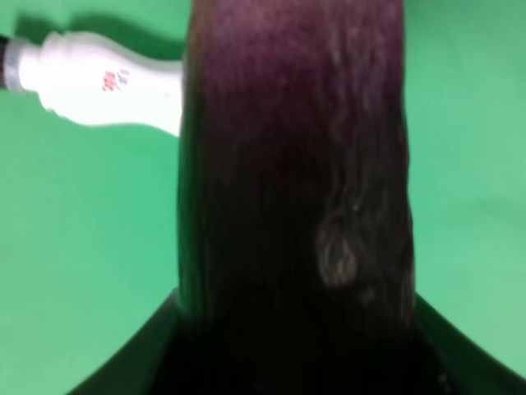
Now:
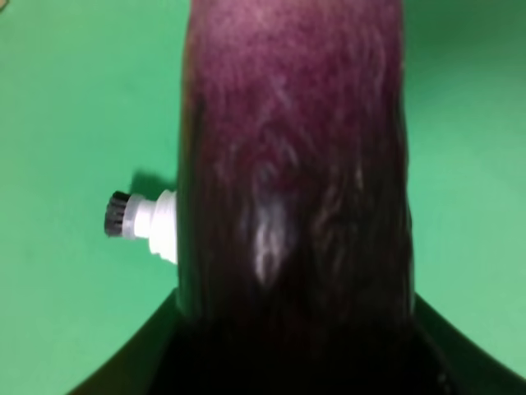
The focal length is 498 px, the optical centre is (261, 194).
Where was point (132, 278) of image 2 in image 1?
[27, 145]
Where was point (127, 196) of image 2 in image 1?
[8, 39]
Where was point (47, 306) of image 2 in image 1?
out of view
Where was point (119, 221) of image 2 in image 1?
[1, 71]
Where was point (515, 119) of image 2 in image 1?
out of view
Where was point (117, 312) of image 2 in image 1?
[13, 183]
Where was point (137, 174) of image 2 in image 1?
[23, 18]
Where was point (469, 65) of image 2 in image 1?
out of view
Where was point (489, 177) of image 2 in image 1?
[422, 30]
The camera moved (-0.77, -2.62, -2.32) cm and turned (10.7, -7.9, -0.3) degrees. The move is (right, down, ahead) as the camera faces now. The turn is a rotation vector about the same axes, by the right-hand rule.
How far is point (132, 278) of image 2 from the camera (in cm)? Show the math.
In image 1: (27, 145)
Lens distortion: small
Without the rotation = (27, 145) rotated by (-10.7, 7.9, 0.3) degrees = (107, 238)
Shift in y = 238 - 278 = -40 px
Pixels from centre = 238 - 194 = 44 px
Depth = (focal length * move down - pixels from centre * move ahead) / shift = (498 * (-2.62) - 44 * (-2.32)) / (-40) = (-1304.76 - (-102.08)) / (-40) = -1202.68 / (-40) = 30.1 cm
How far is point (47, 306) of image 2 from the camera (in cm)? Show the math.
In image 1: out of view, so can't triangulate
Estimated depth ~ 31.6 cm
